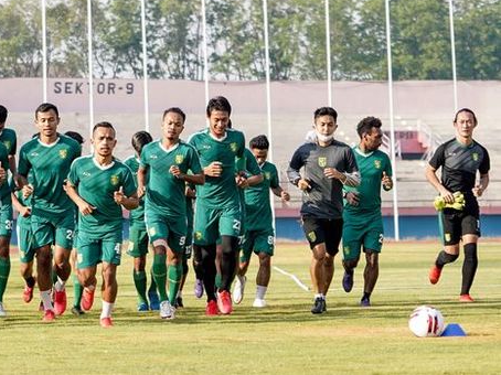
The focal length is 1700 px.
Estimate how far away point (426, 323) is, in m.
15.219
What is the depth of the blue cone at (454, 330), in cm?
1539.8
